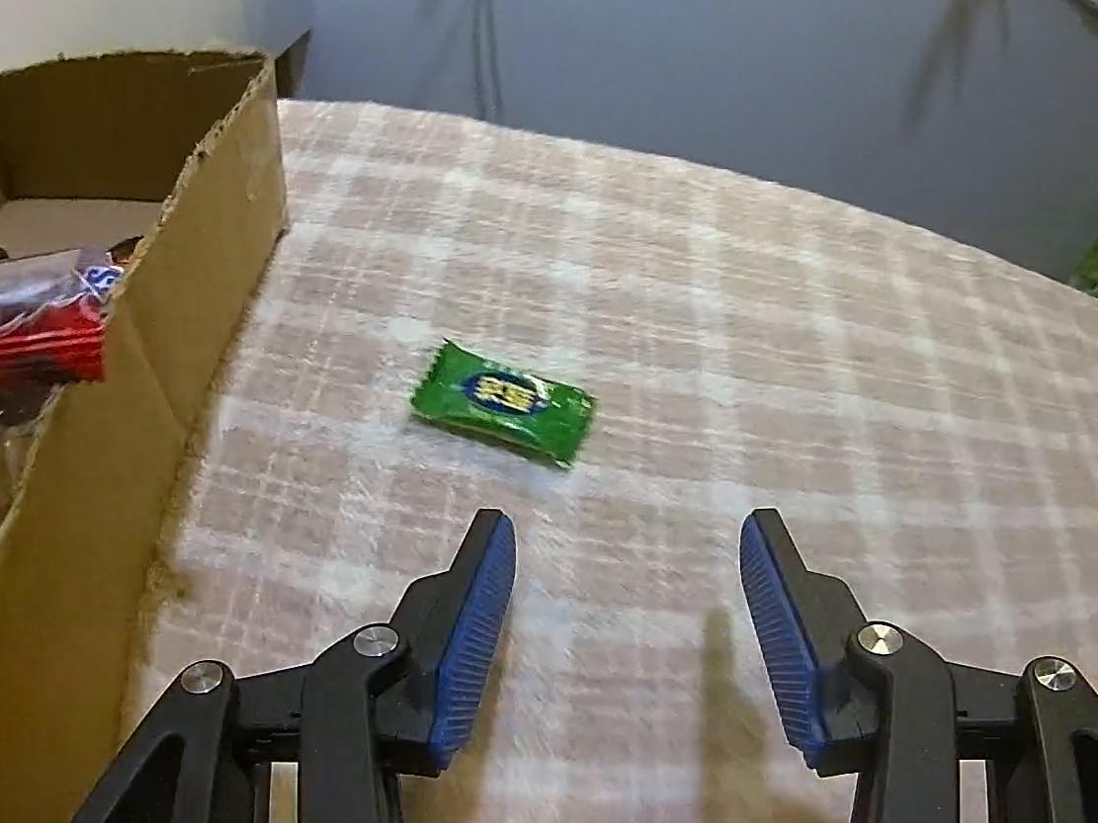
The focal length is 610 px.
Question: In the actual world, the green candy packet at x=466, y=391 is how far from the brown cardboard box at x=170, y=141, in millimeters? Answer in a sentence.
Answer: Between the green candy packet at x=466, y=391 and the brown cardboard box at x=170, y=141, the distance is 145 mm.

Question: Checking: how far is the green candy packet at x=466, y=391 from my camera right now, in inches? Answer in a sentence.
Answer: Relative to the camera, the green candy packet at x=466, y=391 sits at a depth of 6.3 in.

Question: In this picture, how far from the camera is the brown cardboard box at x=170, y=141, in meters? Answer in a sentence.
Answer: The camera is separated from the brown cardboard box at x=170, y=141 by 0.158 m.

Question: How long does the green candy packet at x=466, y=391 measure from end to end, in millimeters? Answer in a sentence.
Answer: The longest side of the green candy packet at x=466, y=391 is approximately 46 mm.

